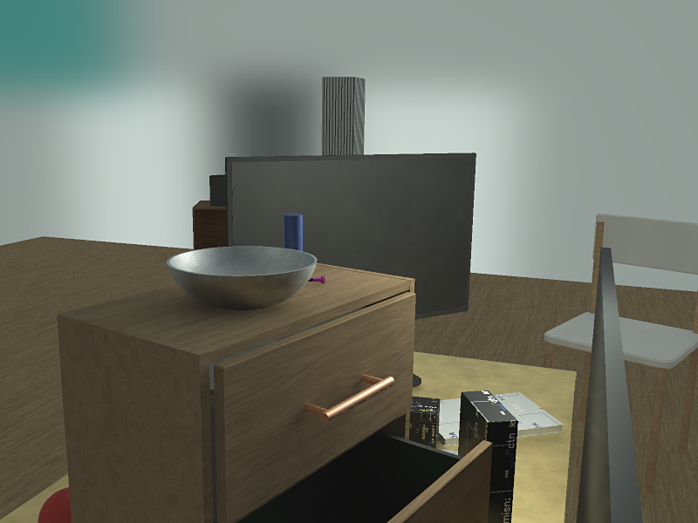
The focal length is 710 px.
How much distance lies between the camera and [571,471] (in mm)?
2481

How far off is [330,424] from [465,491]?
177 millimetres

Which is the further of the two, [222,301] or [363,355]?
[363,355]

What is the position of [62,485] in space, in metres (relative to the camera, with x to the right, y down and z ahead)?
(-0.420, 0.329, 1.044)

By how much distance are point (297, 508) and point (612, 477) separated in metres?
0.463

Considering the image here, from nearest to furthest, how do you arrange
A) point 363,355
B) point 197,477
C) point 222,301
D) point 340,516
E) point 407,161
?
point 197,477
point 222,301
point 363,355
point 340,516
point 407,161

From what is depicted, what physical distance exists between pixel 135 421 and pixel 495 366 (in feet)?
3.452

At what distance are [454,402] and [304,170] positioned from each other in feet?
1.691

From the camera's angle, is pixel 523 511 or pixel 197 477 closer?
pixel 197 477

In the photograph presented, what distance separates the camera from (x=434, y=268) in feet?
4.982

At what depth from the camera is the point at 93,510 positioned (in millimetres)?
727

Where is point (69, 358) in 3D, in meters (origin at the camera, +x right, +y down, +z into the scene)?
(-0.279, 0.097, 0.709)

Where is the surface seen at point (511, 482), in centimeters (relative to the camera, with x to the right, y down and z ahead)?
(20.0, 27.3, 87.8)

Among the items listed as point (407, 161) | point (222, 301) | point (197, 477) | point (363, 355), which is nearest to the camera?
point (197, 477)

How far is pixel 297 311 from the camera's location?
2.411 ft

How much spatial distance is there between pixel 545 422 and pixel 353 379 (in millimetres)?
606

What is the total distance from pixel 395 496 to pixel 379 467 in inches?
1.63

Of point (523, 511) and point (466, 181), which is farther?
point (466, 181)

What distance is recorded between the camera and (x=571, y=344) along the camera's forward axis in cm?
243.5

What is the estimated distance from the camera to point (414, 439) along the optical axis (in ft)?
3.770

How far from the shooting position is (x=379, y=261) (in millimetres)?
1441

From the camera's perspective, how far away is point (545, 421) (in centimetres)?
125.9

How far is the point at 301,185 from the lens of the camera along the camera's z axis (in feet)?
4.325
